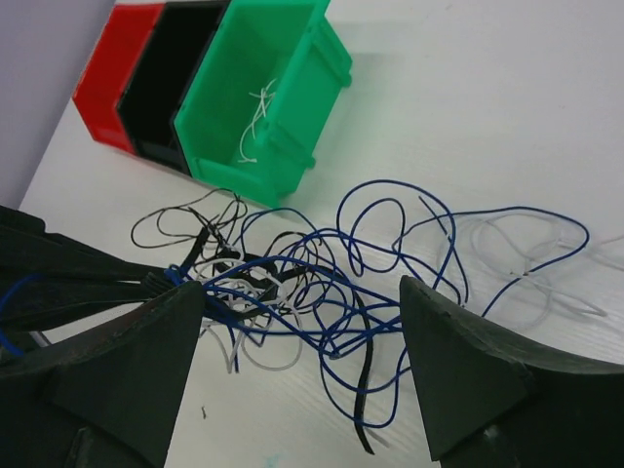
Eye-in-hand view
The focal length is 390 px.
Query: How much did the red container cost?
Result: Can't tell from the photo.
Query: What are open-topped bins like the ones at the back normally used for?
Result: They are normally used for storing and sorting small items.
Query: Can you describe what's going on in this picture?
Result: Dark gripper fingers reach over a tangle of blue, black and white cables on a pale tabletop, with red, black and green bins lined up at the upper left.
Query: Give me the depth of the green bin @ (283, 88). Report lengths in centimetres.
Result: ~31.2 cm
